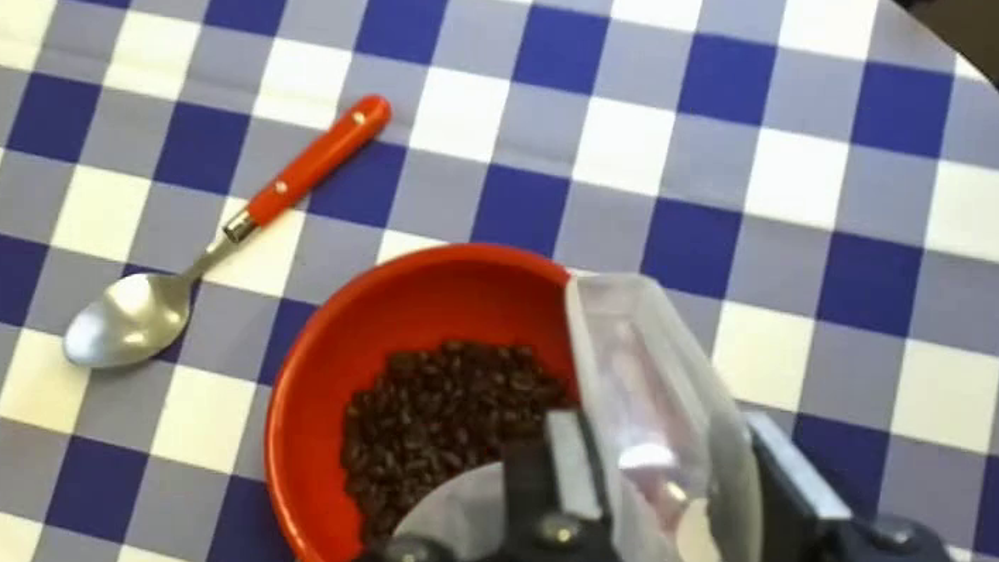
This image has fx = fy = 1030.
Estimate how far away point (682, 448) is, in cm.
16.0
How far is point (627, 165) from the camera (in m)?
0.507
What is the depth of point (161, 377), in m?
0.510
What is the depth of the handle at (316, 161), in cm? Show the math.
Real size ≈ 9.0 cm
Endpoints: (250, 218), (387, 101)
Size in the image = sqrt((387 - 250)^2 + (218 - 101)^2) = 180 px
Depth = focal length * real size / size in the image = 1030 * 9.0 / 180 = 51.5 cm
